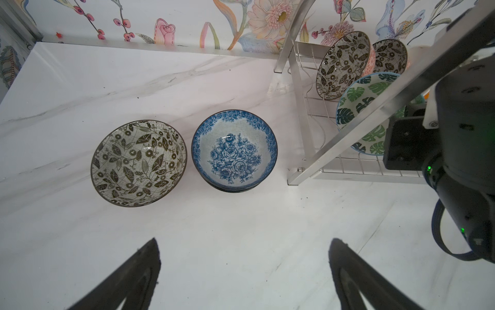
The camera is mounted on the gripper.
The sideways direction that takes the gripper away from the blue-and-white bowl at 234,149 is right.
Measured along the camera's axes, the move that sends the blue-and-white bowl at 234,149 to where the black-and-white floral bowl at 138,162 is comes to 147 mm to the left, 19 mm down and 17 mm back.
